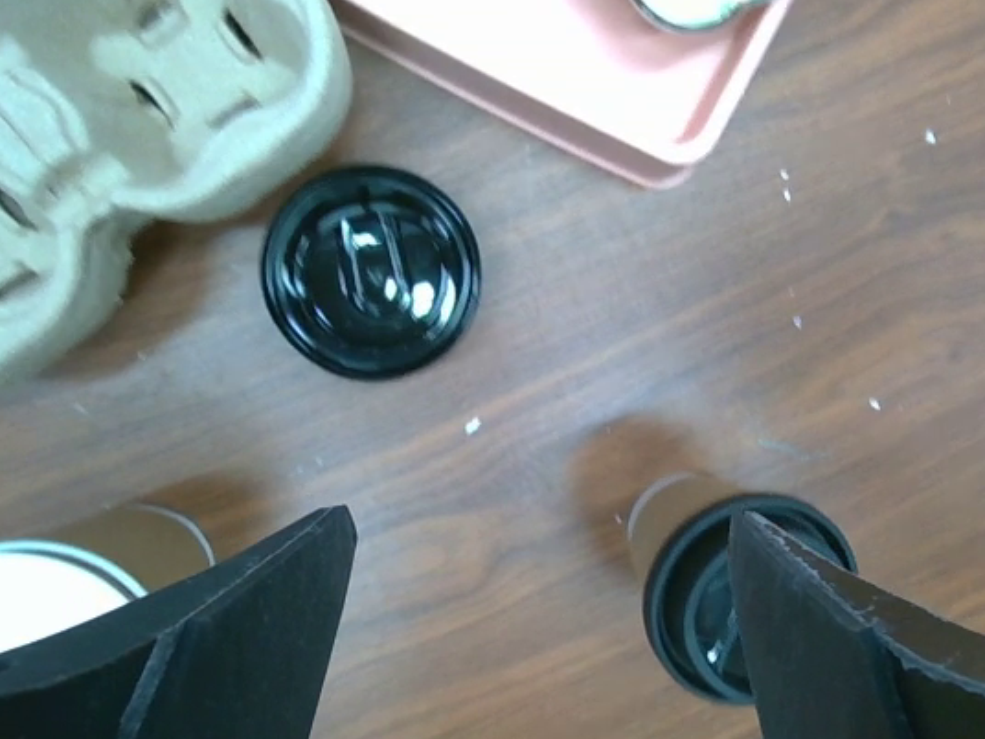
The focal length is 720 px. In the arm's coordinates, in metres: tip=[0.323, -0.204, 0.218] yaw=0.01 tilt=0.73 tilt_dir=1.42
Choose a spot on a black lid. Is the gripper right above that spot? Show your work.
Black lid: pixel (372, 258)
Where the gripper would land: (491, 401)
Error right in the image: about -0.052 m
Error up in the image: about 0.066 m
Image right, in the arm's axes = (cos(yaw), sin(yaw)) = (cos(0.01), sin(0.01)) = (1.000, 0.010)
Image up, in the arm's axes = (-sin(yaw), cos(yaw)) = (-0.010, 1.000)
Move = error right * image right + error up * image up = -0.052 * (1.000, 0.010) + 0.066 * (-0.010, 1.000) = (-0.053, 0.065) m
Goal = tip + move = (0.323, -0.204) + (-0.053, 0.065) = (0.270, -0.139) m
Distance to move = sqrt((-0.053)^2 + 0.065^2) = 0.084 m
Lined up (within 0.02 m)? 0.084 >= 0.02, so no
